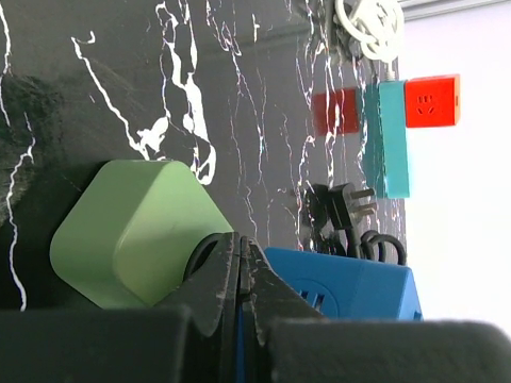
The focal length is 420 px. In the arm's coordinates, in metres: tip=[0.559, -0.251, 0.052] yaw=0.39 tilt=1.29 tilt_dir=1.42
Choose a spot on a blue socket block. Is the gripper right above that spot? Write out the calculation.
Blue socket block: pixel (351, 288)
Where the gripper would land: (155, 242)
Error right in the image ≈ 0.015 m
Error up in the image ≈ -0.015 m
Image right, in the arm's axes = (cos(yaw), sin(yaw)) = (cos(0.39), sin(0.39)) = (0.925, 0.380)
Image up, in the arm's axes = (-sin(yaw), cos(yaw)) = (-0.380, 0.925)
Move = error right * image right + error up * image up = 0.015 * (0.925, 0.380) + (-0.015) * (-0.380, 0.925) = (0.020, -0.008) m
Goal = tip + move = (0.559, -0.251) + (0.020, -0.008) = (0.579, -0.259) m
Length of the move = sqrt(0.020^2 + (-0.008)^2) = 0.022 m
Lined up (within 0.02 m)? 0.022 >= 0.02, so no
